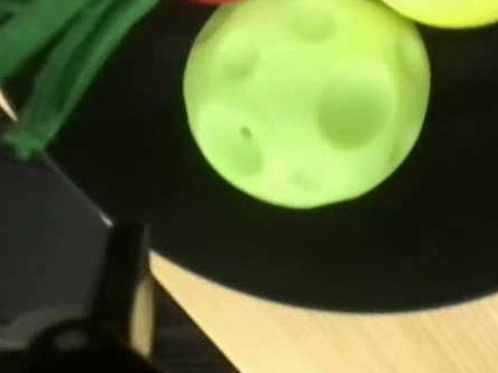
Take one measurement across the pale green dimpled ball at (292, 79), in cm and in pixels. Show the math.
Physical size ~ 6.1 cm
Edge pixels: (214, 13), (397, 168)
Apparent size = sqrt((397 - 214)**2 + (168 - 13)**2) = 240 px
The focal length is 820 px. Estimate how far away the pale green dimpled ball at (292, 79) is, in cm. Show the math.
Depth = focal length * physical size / apparent size = 820 * 6.1 / 240 = 20.8 cm
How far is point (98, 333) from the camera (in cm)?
11.3
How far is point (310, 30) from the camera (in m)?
0.19
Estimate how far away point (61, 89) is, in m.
0.15
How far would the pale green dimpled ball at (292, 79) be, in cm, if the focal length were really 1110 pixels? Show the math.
Depth = focal length * physical size / apparent size = 1110 * 6.1 / 240 = 28.2 cm
